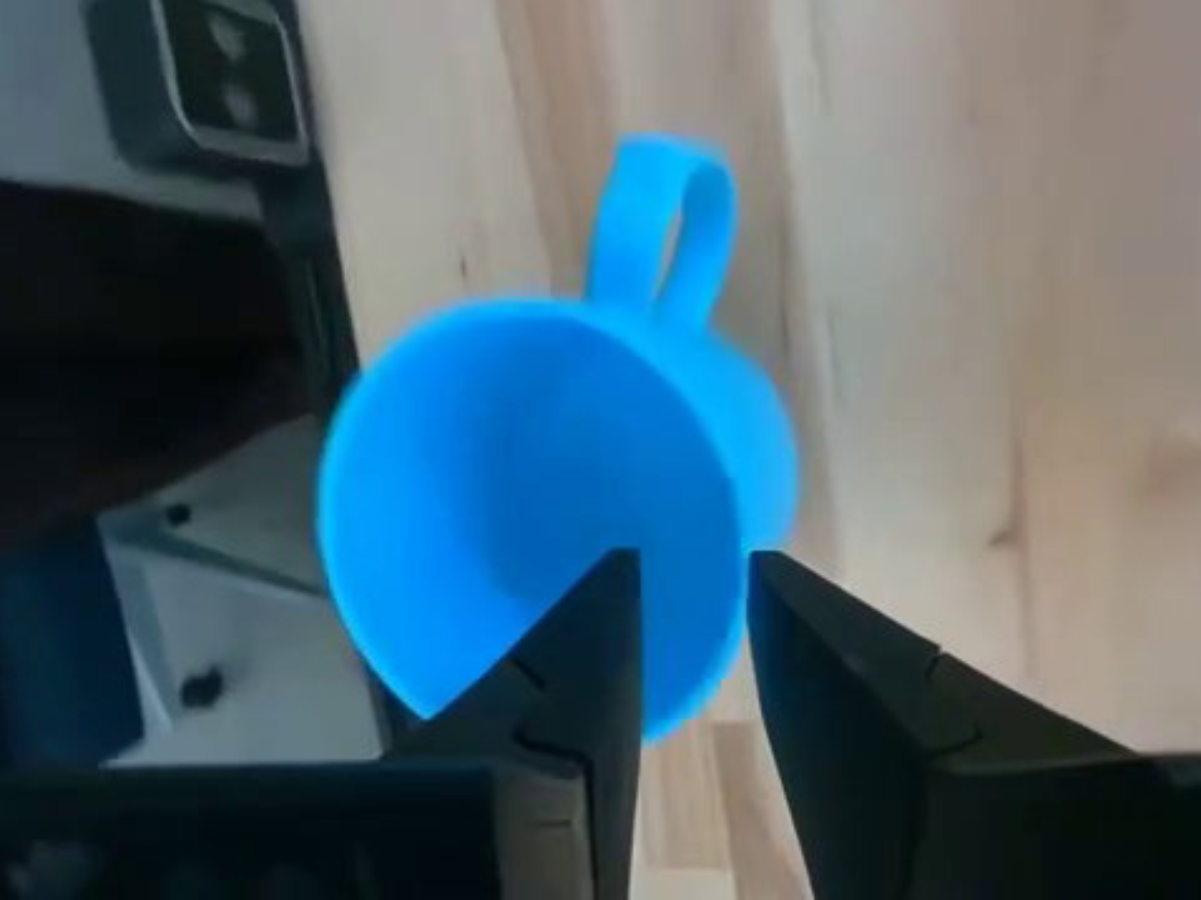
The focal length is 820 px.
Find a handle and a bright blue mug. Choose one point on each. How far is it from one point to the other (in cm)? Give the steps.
Handle: pixel (672, 182), depth ≈ 14.5 cm
Bright blue mug: pixel (559, 431), depth ≈ 22.8 cm
Offset in the image plane ≈ 5.1 cm
Depth offset = 22.8 − 14.5 = 8.3 cm
Straight-line distance = √(offset in the image plane² + depth offset²) = √(5.1² + 8.3²) = 9.7 cm
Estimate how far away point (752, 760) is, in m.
0.24
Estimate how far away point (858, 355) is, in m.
0.21
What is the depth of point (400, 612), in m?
0.17
